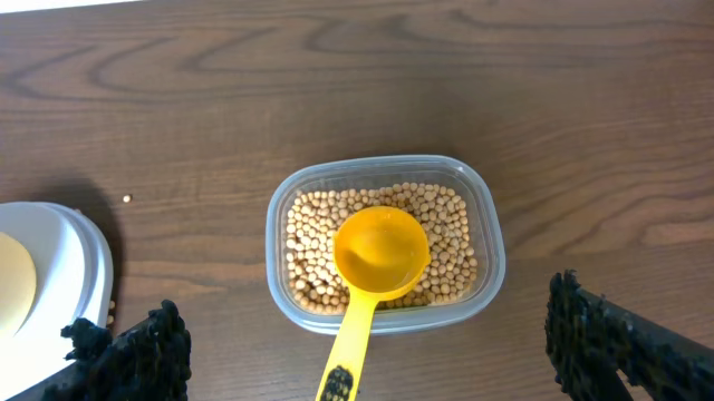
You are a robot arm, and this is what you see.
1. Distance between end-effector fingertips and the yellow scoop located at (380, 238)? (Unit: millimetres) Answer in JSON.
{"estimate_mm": 164}
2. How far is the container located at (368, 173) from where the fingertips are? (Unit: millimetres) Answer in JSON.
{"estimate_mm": 185}
